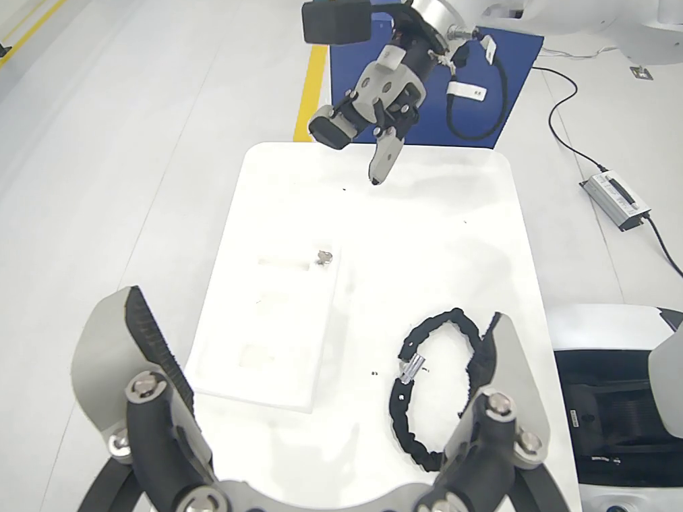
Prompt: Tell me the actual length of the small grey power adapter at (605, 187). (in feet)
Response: 0.9 ft

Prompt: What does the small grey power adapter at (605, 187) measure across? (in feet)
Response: 0.5 ft

